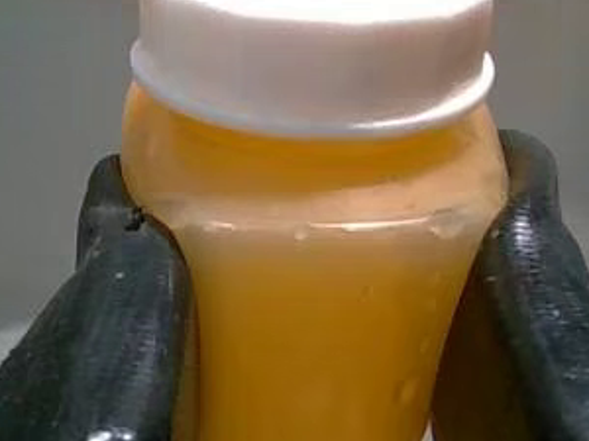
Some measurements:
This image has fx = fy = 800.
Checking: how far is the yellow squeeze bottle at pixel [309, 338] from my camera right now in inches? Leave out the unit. 3
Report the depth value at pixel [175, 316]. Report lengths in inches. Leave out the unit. 3
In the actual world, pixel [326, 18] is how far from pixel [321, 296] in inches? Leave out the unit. 1
